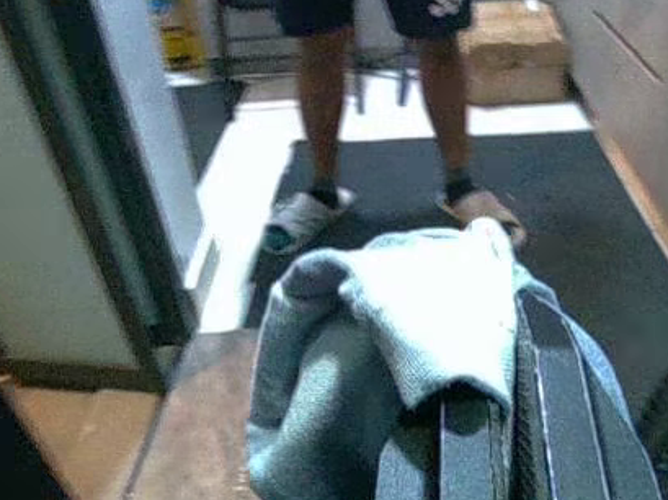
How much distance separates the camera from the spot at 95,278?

107.5 cm

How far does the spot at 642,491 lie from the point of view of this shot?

7.2 cm

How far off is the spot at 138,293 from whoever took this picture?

119.7 cm

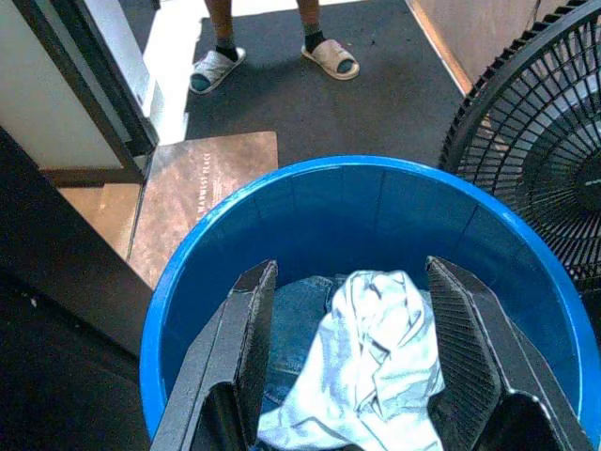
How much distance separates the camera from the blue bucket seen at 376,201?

38.7 cm

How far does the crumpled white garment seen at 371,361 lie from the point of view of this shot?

35.0 cm

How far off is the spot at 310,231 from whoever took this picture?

41.6 cm

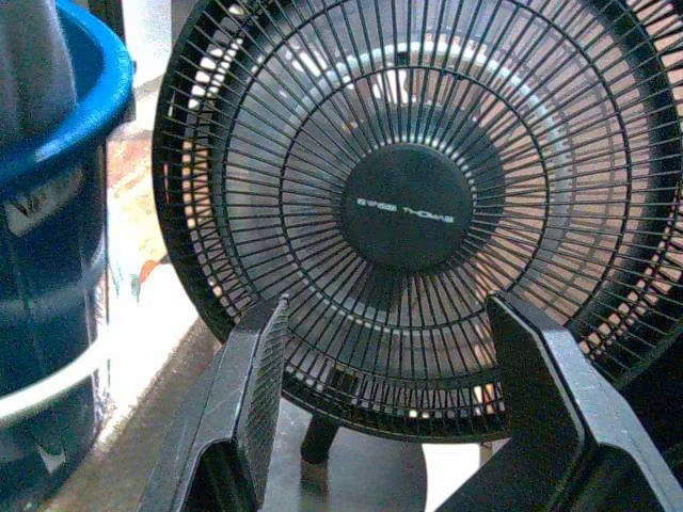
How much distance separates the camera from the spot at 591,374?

7.8 cm

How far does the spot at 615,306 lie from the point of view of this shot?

26.9 cm

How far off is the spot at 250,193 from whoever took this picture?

29.5 cm

